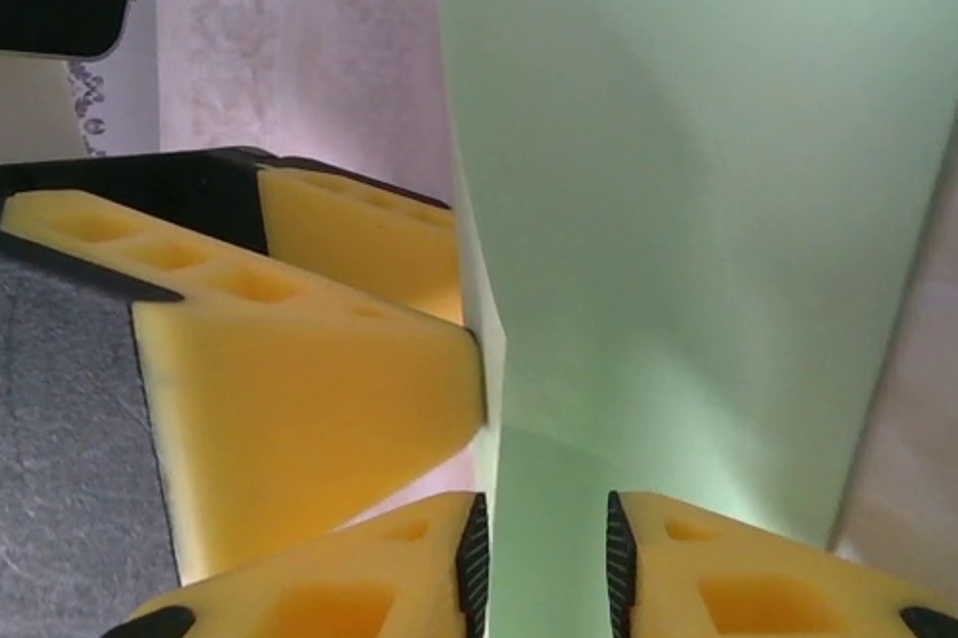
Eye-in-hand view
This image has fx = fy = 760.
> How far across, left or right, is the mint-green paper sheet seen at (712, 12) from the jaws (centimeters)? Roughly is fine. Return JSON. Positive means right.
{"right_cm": 2}
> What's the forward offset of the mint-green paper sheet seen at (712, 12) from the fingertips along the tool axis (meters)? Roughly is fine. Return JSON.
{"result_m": 0.04}
